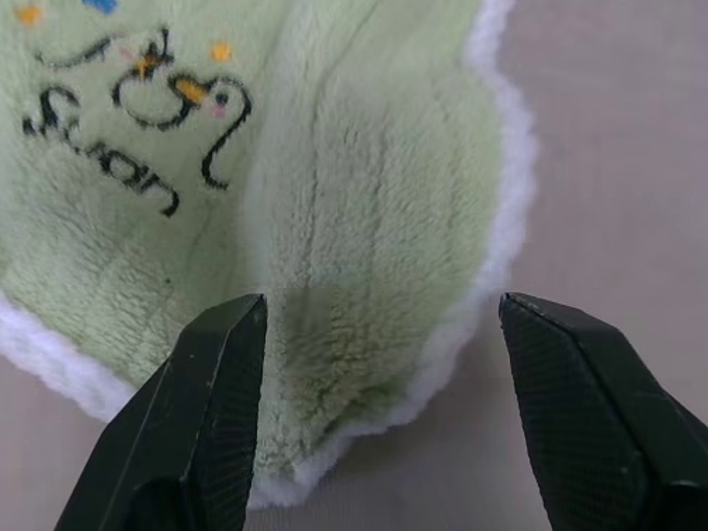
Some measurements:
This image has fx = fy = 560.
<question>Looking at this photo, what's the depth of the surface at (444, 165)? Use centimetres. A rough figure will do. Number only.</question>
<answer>13</answer>
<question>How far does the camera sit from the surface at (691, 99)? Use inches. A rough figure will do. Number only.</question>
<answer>7</answer>
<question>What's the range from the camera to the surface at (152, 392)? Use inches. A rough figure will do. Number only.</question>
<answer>3</answer>
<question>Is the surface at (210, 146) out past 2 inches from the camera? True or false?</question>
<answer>True</answer>
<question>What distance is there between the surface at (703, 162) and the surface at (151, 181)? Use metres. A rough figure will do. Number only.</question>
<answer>0.16</answer>
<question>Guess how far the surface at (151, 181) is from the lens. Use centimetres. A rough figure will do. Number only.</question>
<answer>13</answer>
